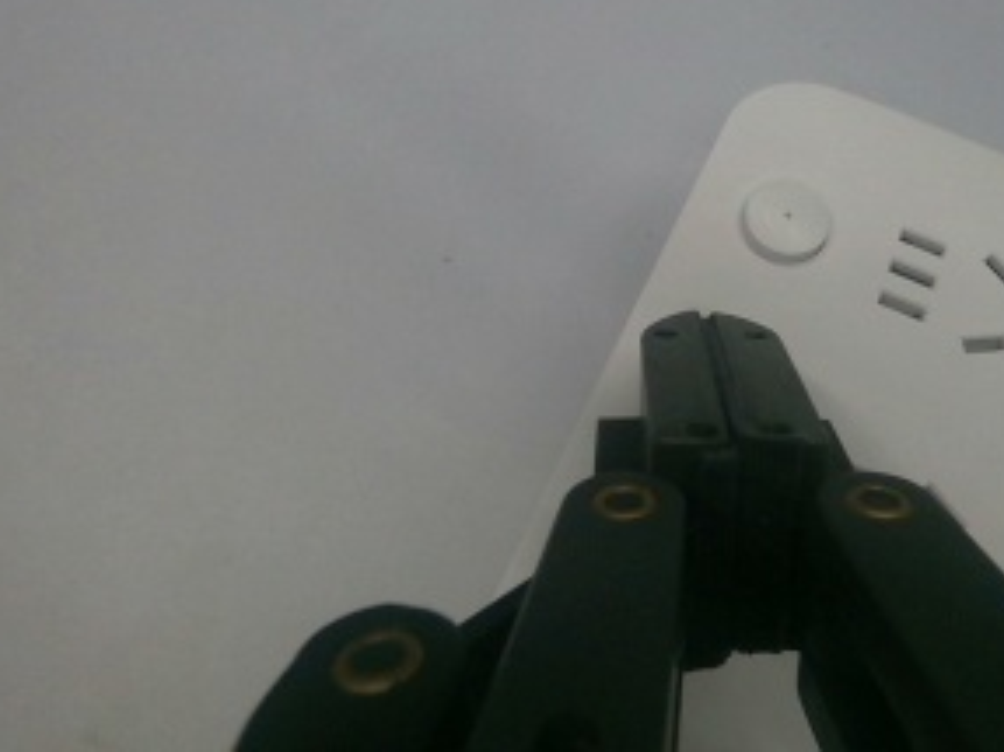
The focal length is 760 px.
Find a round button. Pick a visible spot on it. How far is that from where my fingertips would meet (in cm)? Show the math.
Where the fingertips would meet: at (678, 376), depth ≈ 11.2 cm
Round button: at (785, 222), depth ≈ 12.4 cm
Forward = object depth − fingertip depth = 12.4 − 11.2 = 1.2 cm
Right of the fingertips ≈ 1.8 cm
Down from the fingertips ≈ -2.4 cm
Straight-line distance = √(forward² + right² + down²) = √(1.2² + 1.8² + (-2.4)²) = 3.2 cm
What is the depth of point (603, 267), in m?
0.156
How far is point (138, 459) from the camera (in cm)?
13.4
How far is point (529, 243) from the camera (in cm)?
15.7
